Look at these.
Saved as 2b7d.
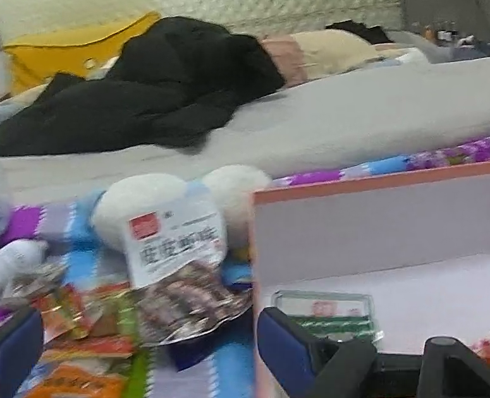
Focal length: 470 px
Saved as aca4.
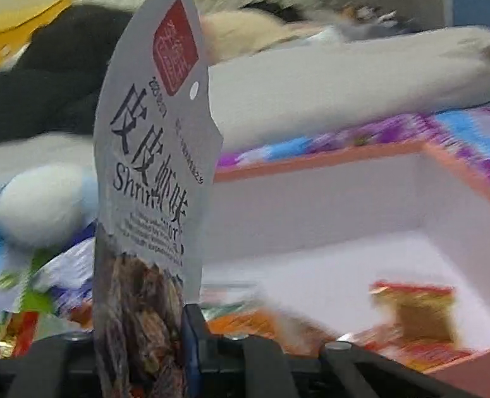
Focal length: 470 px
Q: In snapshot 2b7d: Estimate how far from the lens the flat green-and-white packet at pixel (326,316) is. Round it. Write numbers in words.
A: forty-three centimetres
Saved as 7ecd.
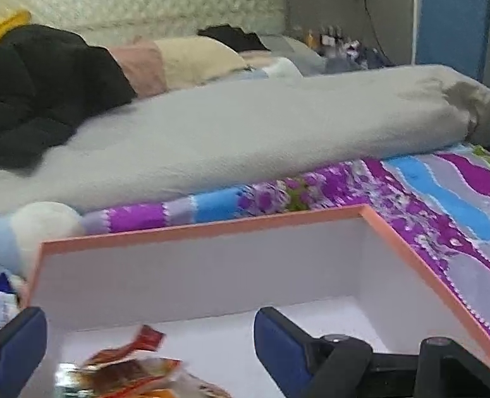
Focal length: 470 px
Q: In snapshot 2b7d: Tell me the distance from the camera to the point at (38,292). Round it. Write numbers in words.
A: fifty-one centimetres
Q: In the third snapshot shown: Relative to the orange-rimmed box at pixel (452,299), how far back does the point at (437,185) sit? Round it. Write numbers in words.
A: forty-four centimetres
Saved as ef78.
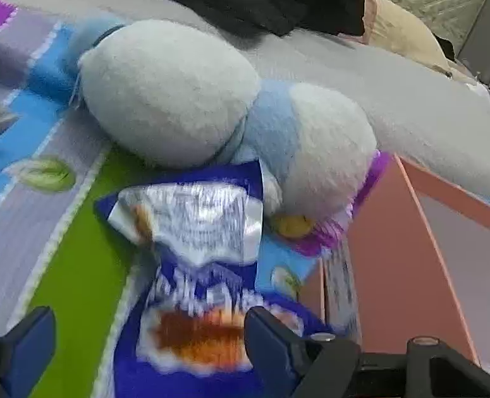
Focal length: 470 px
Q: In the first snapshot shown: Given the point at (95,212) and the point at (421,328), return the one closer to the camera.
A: the point at (421,328)
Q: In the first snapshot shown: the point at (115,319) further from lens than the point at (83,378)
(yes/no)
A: yes
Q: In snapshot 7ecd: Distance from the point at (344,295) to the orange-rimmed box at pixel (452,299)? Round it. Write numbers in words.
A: nineteen centimetres
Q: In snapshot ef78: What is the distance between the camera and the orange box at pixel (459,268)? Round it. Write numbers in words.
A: thirty centimetres
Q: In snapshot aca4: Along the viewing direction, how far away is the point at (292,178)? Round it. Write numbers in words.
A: fifty-one centimetres
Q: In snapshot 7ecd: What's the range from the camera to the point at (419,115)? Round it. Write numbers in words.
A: ninety-one centimetres
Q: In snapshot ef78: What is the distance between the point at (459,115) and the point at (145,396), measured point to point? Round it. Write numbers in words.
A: sixty-five centimetres
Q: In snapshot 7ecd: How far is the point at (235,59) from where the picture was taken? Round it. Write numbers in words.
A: one hundred twenty-five centimetres
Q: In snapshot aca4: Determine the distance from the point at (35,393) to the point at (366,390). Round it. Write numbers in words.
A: six centimetres
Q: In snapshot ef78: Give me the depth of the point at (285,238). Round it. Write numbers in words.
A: thirty-five centimetres
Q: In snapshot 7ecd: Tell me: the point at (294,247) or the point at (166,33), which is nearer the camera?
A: the point at (294,247)
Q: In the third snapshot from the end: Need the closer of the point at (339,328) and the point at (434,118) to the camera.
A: the point at (339,328)
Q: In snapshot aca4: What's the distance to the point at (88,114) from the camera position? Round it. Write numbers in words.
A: eighty-two centimetres
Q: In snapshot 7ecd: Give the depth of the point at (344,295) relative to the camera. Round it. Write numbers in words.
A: fifty-three centimetres
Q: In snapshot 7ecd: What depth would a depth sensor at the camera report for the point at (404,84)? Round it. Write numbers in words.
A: ninety-nine centimetres
